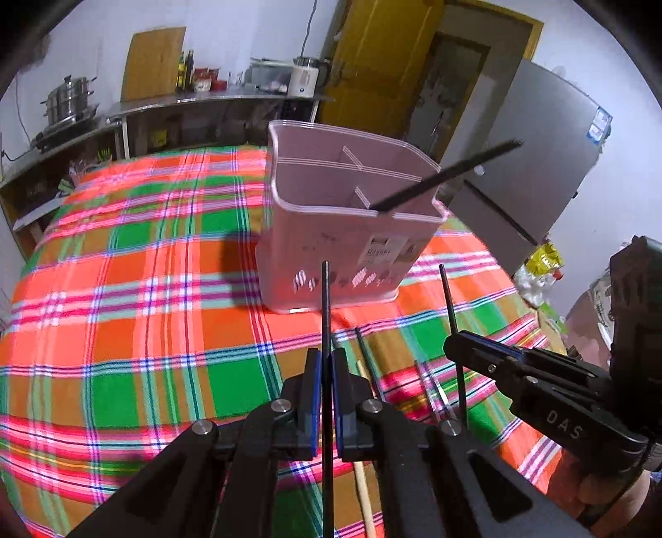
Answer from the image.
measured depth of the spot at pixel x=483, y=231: 104.0 centimetres.
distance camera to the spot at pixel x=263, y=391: 17.8 centimetres.
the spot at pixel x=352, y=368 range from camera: 20.9 centimetres.
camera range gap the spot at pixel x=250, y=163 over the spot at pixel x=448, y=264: 7.5 centimetres.
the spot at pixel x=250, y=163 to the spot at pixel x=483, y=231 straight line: 109.4 centimetres.
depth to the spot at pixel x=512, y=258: 97.1 centimetres.
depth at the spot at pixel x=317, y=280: 21.4 centimetres.
